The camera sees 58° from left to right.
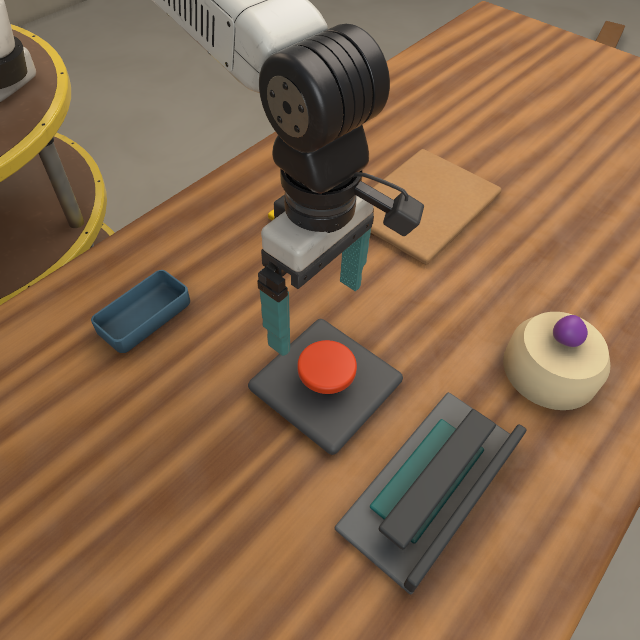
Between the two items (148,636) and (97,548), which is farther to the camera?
(97,548)

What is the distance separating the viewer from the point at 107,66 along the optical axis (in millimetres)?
2672

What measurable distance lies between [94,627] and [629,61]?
138.7cm

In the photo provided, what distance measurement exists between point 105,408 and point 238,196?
0.408 m

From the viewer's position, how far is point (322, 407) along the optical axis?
68.1 centimetres

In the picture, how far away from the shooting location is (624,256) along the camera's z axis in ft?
2.861

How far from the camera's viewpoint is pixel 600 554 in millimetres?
603

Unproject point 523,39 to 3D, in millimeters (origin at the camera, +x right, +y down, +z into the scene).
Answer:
(448, -618, 1277)

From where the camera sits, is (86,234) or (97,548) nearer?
(97,548)

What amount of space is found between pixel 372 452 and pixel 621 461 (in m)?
0.287

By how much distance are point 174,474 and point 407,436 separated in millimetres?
269

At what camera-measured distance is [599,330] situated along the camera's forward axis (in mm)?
784

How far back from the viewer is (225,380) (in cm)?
72.1

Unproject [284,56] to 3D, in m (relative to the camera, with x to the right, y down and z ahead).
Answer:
(-0.024, -0.179, 0.394)

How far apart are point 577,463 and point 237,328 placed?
17.55 inches

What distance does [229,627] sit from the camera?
553mm

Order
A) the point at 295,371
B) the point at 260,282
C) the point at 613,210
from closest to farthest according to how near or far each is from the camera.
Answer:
the point at 260,282 → the point at 295,371 → the point at 613,210

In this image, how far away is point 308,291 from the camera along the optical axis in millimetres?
814

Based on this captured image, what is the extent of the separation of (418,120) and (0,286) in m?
0.791

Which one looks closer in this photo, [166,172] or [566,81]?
[566,81]

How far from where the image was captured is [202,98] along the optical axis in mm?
2531

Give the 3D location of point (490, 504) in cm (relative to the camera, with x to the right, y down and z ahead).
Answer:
(18.6, 20.1, 63.3)

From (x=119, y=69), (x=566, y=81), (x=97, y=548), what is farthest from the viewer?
(x=119, y=69)
